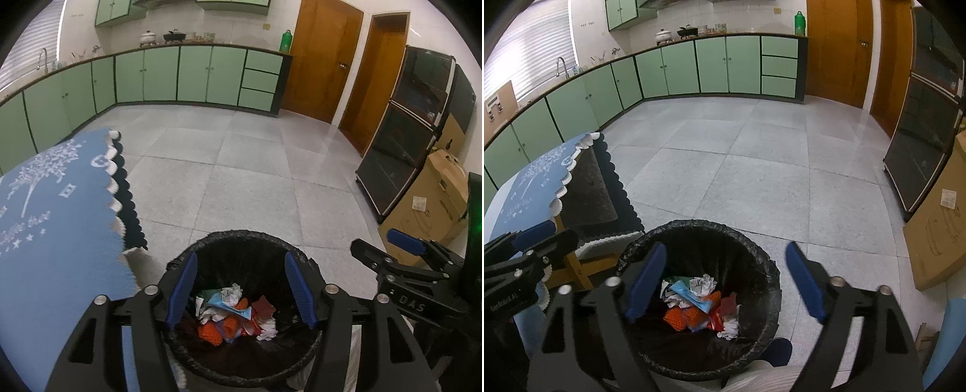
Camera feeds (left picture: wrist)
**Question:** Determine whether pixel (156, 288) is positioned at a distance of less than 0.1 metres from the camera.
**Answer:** yes

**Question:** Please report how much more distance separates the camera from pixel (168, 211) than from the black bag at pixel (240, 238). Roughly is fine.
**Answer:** 0.39 metres

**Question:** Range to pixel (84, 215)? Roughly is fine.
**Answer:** 0.14 metres

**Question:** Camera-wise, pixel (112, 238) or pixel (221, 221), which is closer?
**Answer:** pixel (112, 238)

